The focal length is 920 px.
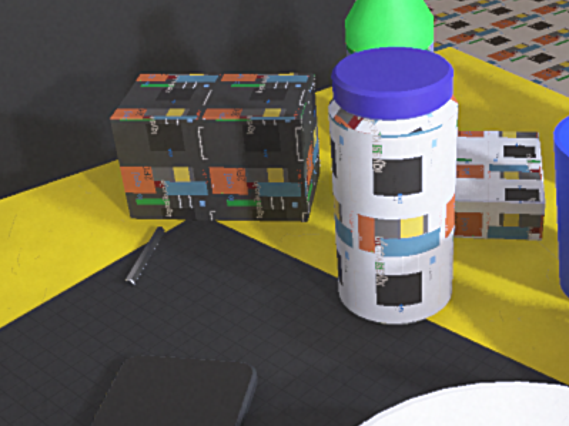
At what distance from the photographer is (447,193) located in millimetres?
472

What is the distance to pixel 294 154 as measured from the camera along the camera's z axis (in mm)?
583

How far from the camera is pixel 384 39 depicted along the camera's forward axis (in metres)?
0.607

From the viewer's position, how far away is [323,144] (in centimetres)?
70.0

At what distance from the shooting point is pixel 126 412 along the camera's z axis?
1.498 feet

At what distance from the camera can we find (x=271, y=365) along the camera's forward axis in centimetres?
49.0
